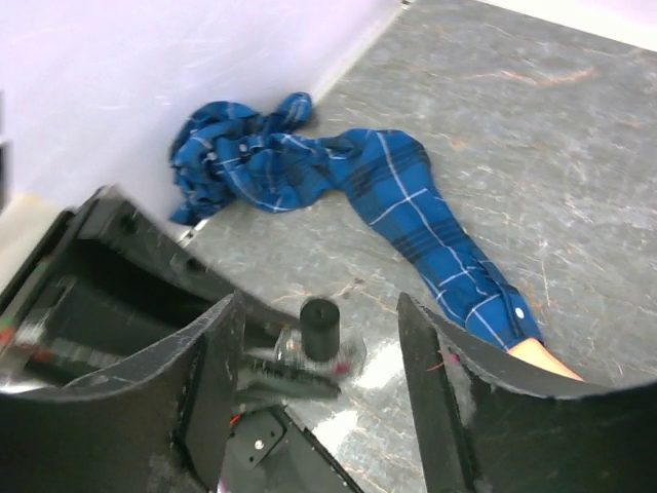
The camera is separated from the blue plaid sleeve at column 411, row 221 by 51.9 cm.
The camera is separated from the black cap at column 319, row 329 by 14.5 cm.
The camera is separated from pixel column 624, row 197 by 49.5 cm.
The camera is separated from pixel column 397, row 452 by 46.1 cm.
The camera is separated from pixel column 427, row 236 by 51.0 cm.
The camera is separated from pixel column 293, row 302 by 57.7 cm.
